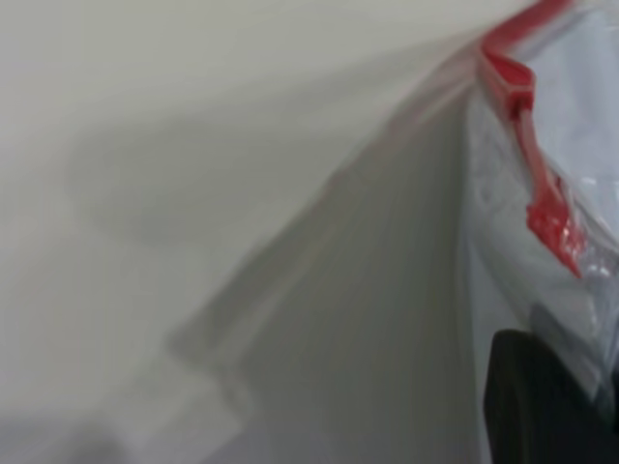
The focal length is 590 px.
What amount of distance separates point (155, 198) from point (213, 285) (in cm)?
2.8

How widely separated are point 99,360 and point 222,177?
6.2cm

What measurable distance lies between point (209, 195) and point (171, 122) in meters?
0.024

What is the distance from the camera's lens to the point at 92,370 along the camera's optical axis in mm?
140

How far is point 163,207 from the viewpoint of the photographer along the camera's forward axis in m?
0.160

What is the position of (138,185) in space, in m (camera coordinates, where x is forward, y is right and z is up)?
(0.158, -0.047, 0.014)

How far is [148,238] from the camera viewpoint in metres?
0.156

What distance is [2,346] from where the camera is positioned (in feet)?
0.425

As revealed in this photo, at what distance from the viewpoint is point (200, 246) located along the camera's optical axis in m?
0.163

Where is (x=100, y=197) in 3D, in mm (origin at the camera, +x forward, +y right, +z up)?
(152, -55, 11)

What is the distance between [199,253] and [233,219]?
1.6cm

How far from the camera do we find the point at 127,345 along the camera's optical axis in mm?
146

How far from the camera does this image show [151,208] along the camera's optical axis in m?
0.159

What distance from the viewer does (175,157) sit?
0.547 ft

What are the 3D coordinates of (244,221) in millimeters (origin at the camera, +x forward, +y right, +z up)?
(174, -21, 5)

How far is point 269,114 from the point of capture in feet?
0.622
